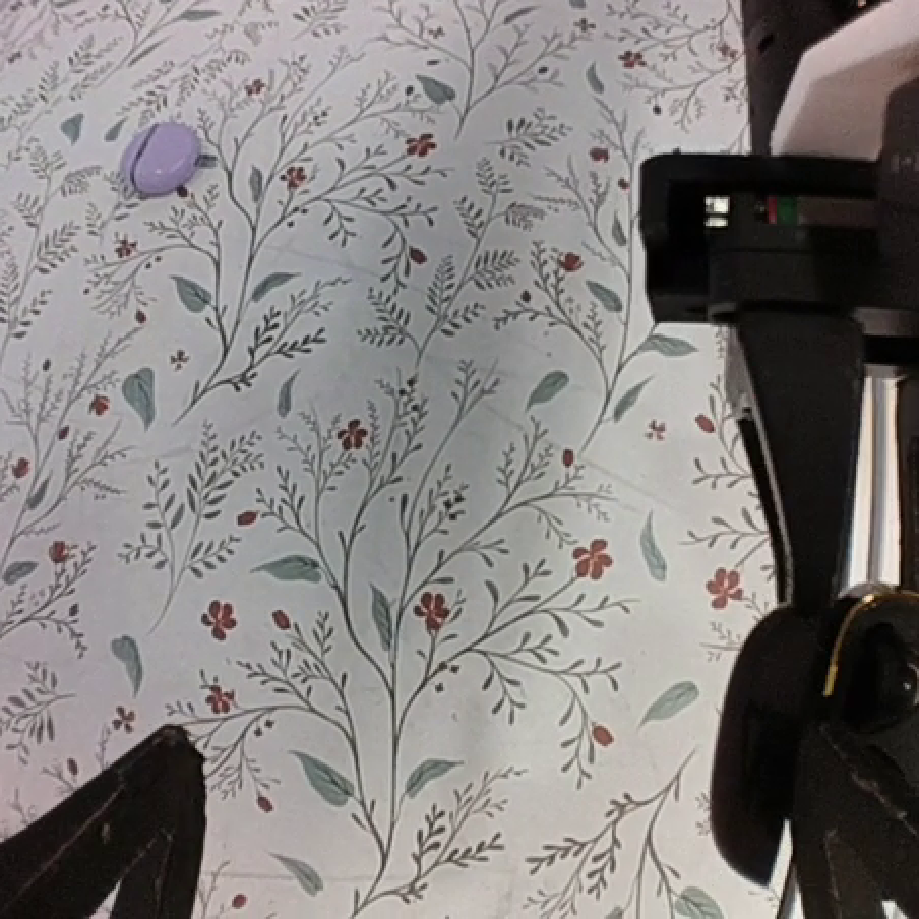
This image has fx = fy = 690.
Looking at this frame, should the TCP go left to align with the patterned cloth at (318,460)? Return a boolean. True
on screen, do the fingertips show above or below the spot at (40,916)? Above
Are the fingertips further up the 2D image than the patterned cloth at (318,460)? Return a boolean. False
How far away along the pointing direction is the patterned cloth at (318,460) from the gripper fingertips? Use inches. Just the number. 8
